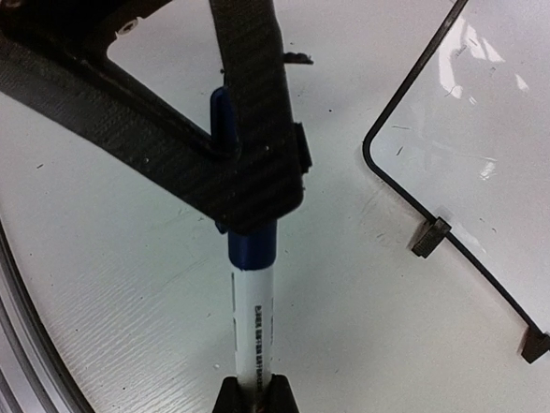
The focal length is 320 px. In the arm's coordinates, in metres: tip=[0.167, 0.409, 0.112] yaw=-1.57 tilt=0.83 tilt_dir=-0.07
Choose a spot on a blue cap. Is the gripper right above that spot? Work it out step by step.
Blue cap: pixel (252, 245)
Where the gripper would land: (263, 387)
Gap right in the picture ≈ -0.005 m
Gap up in the picture ≈ 0.038 m
Picture right, in the arm's axes = (cos(yaw), sin(yaw)) = (cos(-1.57), sin(-1.57)) = (0.001, -1.000)
Picture up, in the arm's axes = (-sin(yaw), cos(yaw)) = (1.000, 0.001)
Move = gap right * picture right + gap up * picture up = -0.005 * (0.001, -1.000) + 0.038 * (1.000, 0.001) = (0.038, 0.005) m
New position = tip + move = (0.167, 0.409) + (0.038, 0.005) = (0.205, 0.414) m
Length of the move = sqrt(0.038^2 + 0.005^2) = 0.038 m
Lined up (within 0.02 m)? 0.038 >= 0.02, so no
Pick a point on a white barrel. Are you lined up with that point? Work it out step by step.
White barrel: pixel (253, 319)
Where the gripper would land: (263, 387)
Gap right in the picture ≈ -0.004 m
Gap up in the picture ≈ 0.021 m
Picture right, in the arm's axes = (cos(yaw), sin(yaw)) = (cos(-1.57), sin(-1.57)) = (0.001, -1.000)
Picture up, in the arm's axes = (-sin(yaw), cos(yaw)) = (1.000, 0.001)
Move = gap right * picture right + gap up * picture up = -0.004 * (0.001, -1.000) + 0.021 * (1.000, 0.001) = (0.021, 0.004) m
New position = tip + move = (0.167, 0.409) + (0.021, 0.004) = (0.188, 0.413) m
Length of the move = sqrt(0.021^2 + 0.004^2) = 0.021 m
Lined up (within 0.02 m)? 0.021 >= 0.02, so no
